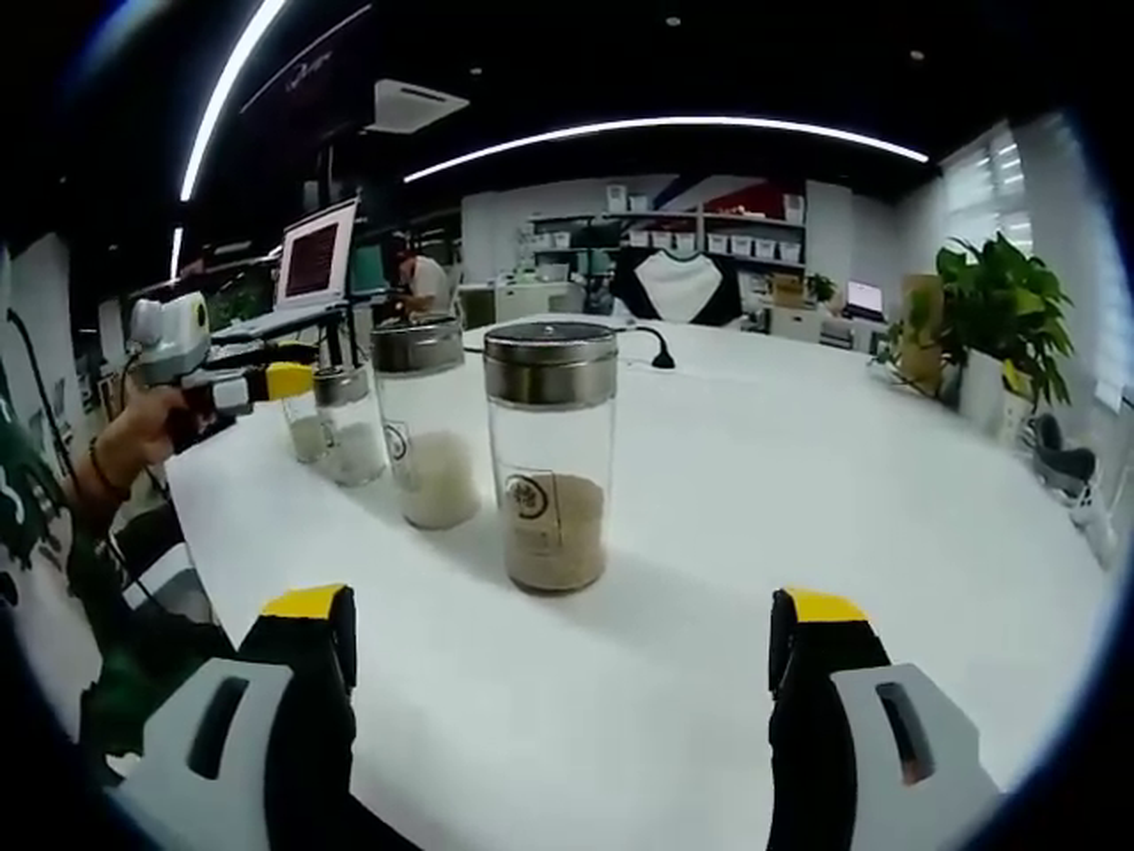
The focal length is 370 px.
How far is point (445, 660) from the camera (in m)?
0.131
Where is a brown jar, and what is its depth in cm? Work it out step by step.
Position in the image: (553, 458)
Edge pixels: (491, 453), (612, 453)
Size in the image = 612 - 491 = 121 px
True size ≈ 4.9 cm
Distance from the camera = focal length * true size / size in the image = 370 * 4.9 / 121 = 15.0 cm
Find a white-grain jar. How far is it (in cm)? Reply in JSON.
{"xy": [426, 429], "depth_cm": 19.3}
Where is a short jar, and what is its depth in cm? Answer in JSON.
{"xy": [344, 429], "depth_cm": 24.2}
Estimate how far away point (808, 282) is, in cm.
241.1
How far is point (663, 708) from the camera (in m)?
0.110
